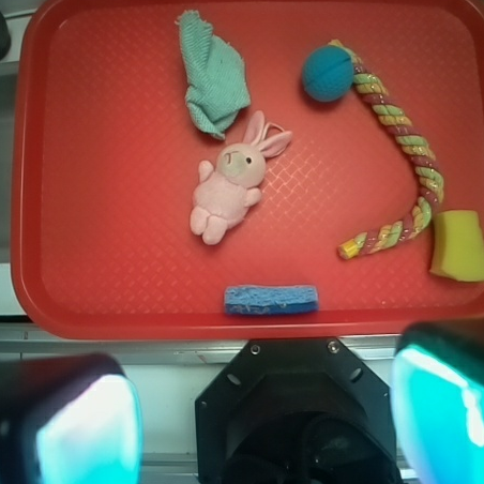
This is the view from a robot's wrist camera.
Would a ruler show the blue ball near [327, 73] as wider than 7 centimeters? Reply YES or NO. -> NO
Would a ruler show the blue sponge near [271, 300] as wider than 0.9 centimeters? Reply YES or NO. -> YES
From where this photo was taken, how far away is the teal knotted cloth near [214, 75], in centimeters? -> 25 centimeters
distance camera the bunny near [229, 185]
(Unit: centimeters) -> 25 centimeters
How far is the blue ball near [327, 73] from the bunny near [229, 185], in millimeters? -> 113 millimeters
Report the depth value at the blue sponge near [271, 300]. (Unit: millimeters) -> 260 millimeters
